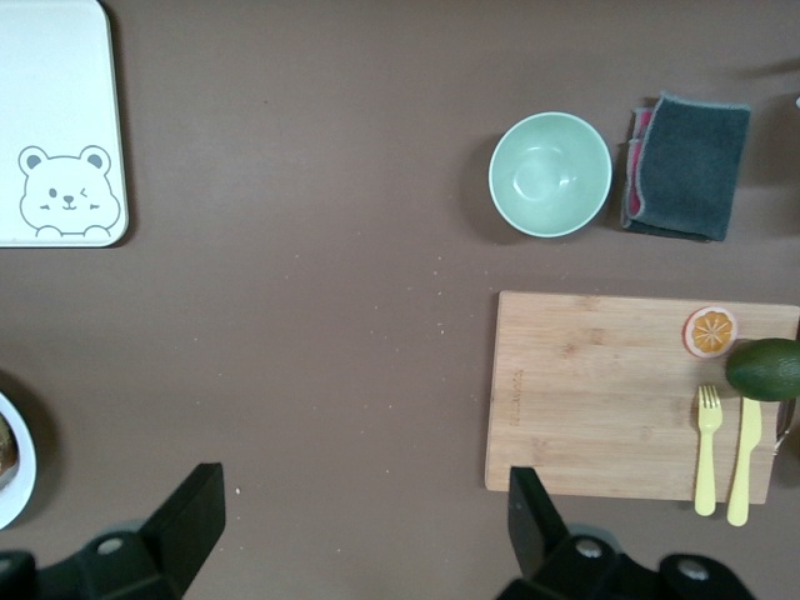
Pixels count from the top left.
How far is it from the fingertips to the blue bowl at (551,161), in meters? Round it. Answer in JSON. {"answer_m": 0.44}
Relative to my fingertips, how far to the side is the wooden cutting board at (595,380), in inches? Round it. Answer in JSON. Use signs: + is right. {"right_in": 9}
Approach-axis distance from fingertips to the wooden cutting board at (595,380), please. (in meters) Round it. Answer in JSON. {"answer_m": 0.38}
